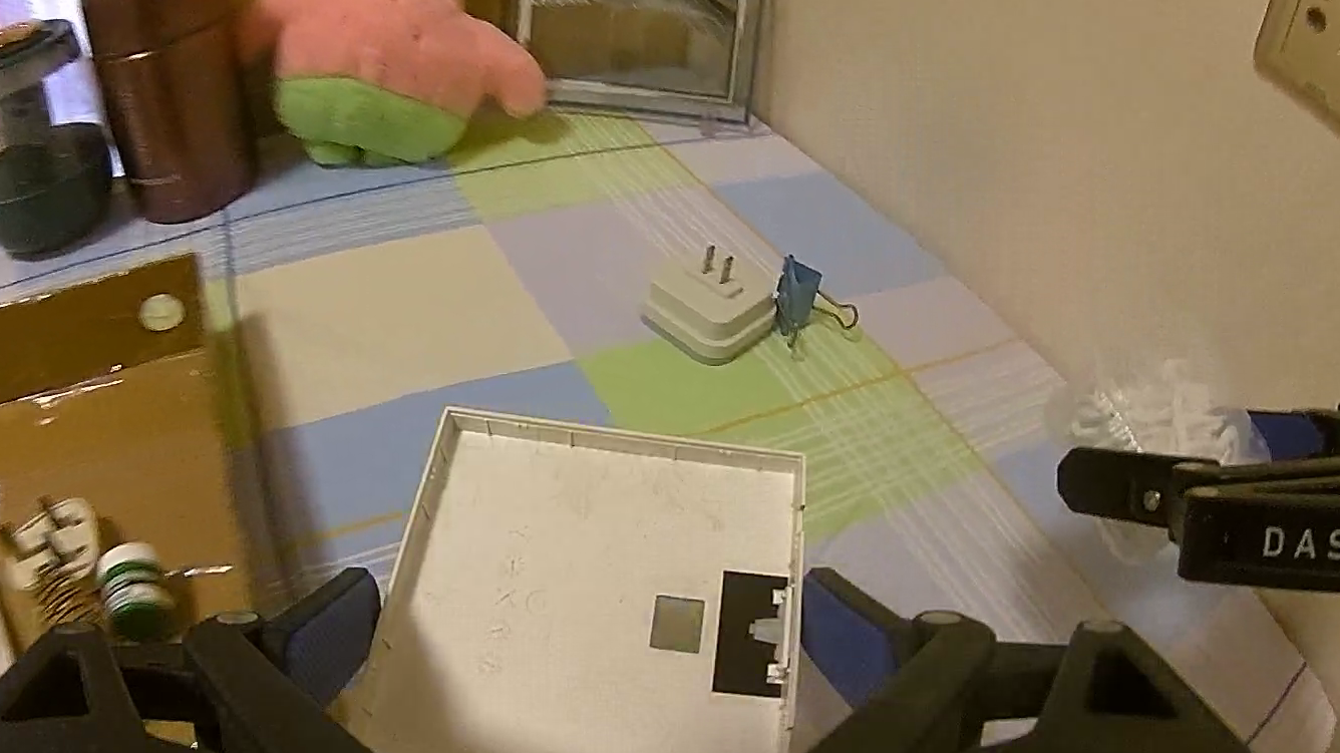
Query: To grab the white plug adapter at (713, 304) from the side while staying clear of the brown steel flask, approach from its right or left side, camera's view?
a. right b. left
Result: a. right
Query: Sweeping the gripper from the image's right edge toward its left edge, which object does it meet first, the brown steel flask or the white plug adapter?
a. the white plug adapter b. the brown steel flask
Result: a. the white plug adapter
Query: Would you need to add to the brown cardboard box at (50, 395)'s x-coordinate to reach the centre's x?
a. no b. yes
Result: b. yes
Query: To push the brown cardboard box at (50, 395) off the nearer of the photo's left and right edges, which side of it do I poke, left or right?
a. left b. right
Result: b. right
